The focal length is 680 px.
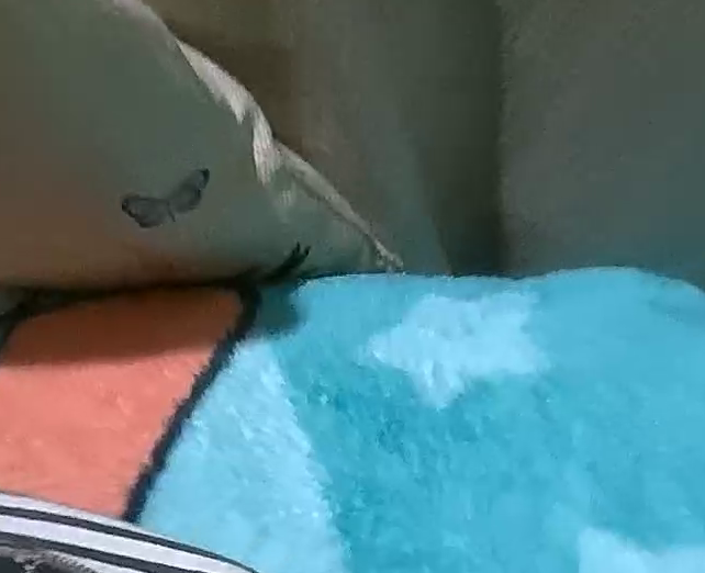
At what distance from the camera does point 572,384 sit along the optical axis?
20.9 centimetres

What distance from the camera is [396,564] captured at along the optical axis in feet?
0.61

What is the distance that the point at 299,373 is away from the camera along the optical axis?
0.780 feet

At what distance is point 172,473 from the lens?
0.23m

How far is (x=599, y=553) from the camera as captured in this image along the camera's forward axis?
17.1cm

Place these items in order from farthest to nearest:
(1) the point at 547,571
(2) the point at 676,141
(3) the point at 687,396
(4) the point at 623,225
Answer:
(4) the point at 623,225 → (2) the point at 676,141 → (3) the point at 687,396 → (1) the point at 547,571

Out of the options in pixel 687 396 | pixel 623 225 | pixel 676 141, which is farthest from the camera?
pixel 623 225

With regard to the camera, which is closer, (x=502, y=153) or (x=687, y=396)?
(x=687, y=396)

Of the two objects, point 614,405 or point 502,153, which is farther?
point 502,153

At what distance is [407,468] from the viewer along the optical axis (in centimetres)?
20.4

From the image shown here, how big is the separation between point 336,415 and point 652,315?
0.12 meters

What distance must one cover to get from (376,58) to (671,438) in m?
0.16

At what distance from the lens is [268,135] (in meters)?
0.26

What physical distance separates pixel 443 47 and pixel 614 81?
0.06 meters

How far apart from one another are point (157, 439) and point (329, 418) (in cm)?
6.7

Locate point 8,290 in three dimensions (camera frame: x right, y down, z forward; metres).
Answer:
(-0.180, -0.006, 0.326)

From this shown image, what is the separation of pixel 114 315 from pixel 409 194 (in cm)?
13.8

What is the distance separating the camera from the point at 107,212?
0.24m

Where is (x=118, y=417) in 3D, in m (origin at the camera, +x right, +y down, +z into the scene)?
(-0.092, 0.049, 0.250)

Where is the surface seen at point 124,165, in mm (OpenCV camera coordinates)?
(-76, -45, 223)

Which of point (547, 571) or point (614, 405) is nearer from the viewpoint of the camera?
point (547, 571)

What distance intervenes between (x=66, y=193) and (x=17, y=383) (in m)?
0.11

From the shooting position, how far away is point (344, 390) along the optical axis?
228 millimetres
